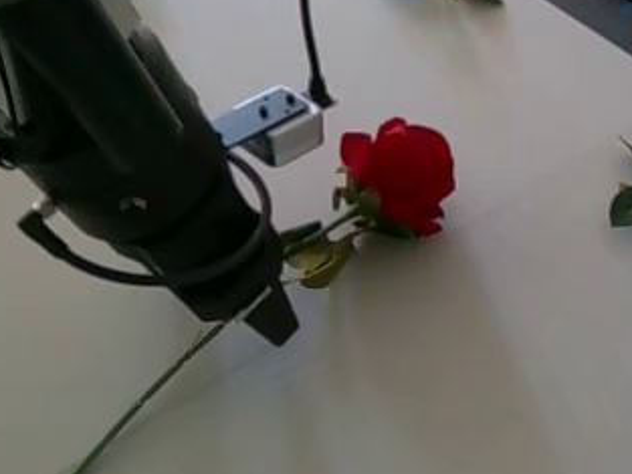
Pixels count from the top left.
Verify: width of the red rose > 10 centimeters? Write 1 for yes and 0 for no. 0
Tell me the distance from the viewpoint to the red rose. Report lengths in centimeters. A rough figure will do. The distance between the lens and the red rose is 50 centimeters.
